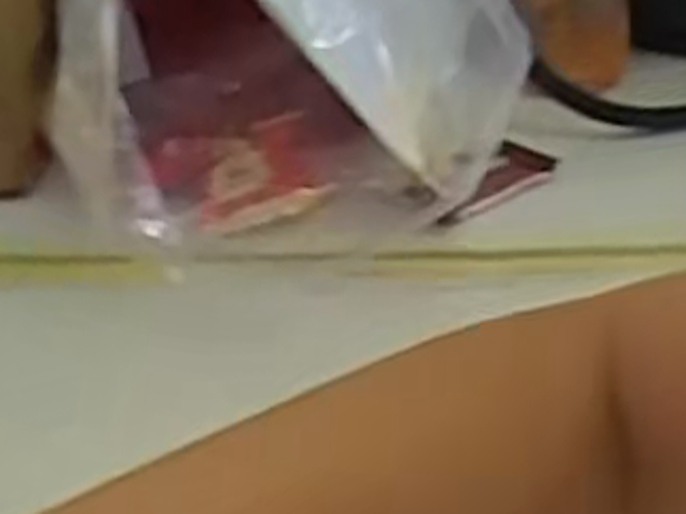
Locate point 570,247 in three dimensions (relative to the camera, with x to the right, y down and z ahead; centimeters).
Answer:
(10.2, -0.4, 62.7)

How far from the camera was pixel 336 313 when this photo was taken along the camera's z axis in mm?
622

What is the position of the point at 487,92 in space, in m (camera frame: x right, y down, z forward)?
(0.068, -0.078, 0.658)

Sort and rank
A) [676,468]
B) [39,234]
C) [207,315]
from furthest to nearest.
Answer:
[39,234] > [207,315] > [676,468]

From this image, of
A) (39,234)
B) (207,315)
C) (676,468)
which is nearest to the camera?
(676,468)

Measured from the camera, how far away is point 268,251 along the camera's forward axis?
2.125ft

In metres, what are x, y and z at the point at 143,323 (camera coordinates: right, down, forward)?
(-0.092, 0.031, 0.632)

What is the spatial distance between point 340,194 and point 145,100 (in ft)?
0.379

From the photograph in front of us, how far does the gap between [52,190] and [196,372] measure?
149 mm

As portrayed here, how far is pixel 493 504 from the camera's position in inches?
13.21

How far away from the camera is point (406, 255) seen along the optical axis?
63.3 cm

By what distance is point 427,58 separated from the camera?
63.4 centimetres

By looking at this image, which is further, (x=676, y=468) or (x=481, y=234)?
(x=481, y=234)

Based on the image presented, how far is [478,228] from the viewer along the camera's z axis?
25.27 inches

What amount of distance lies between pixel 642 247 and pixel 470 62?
0.386 ft

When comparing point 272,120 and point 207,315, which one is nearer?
point 207,315

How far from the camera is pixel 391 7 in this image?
0.621m

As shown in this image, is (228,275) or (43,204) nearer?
(228,275)

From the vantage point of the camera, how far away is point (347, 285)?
626 mm

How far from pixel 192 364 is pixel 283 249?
69mm

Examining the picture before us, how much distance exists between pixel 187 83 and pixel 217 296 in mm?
122

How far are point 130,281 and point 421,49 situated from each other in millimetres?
172

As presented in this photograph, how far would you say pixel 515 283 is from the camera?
0.610m
